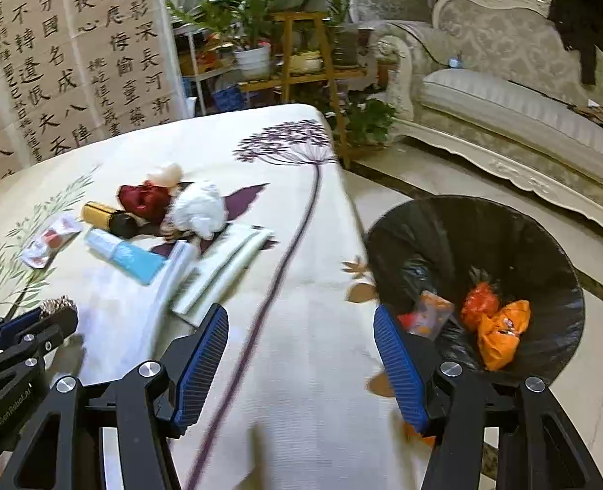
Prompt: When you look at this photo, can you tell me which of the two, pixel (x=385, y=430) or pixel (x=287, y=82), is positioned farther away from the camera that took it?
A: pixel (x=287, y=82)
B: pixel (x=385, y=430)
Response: A

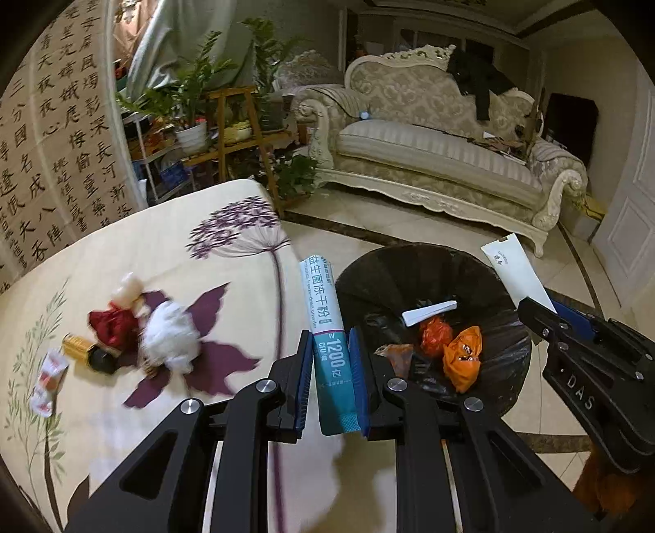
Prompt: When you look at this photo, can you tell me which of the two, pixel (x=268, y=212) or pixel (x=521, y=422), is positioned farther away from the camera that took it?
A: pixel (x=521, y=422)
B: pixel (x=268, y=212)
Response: A

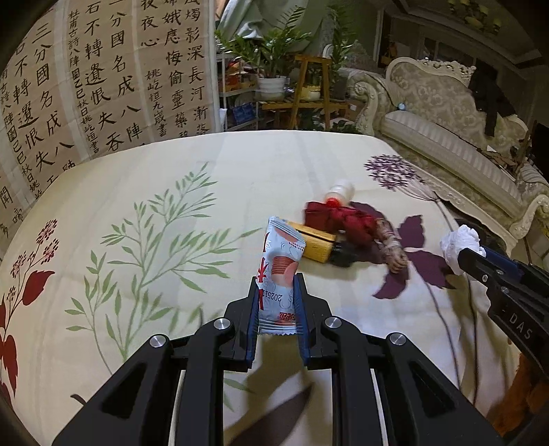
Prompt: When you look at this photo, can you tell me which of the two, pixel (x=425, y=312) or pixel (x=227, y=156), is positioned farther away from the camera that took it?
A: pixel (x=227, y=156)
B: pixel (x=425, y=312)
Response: A

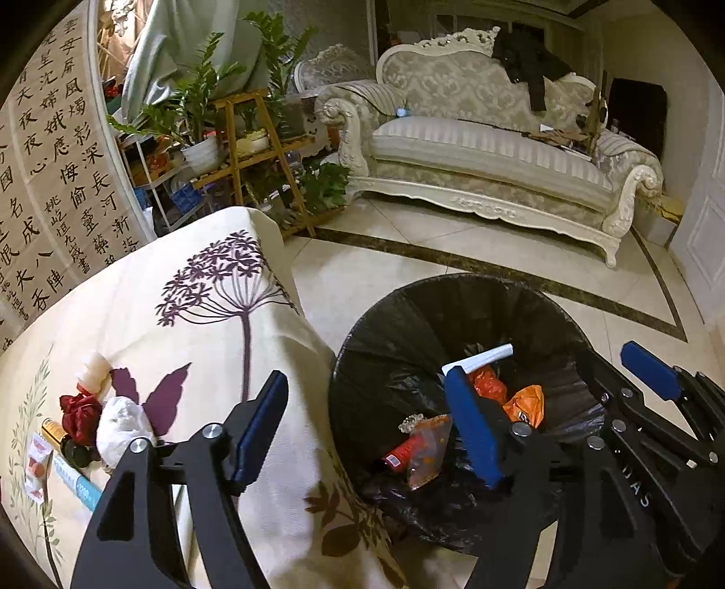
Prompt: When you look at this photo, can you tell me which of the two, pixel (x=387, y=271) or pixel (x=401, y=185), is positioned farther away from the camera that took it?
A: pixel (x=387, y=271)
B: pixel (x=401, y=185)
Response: B

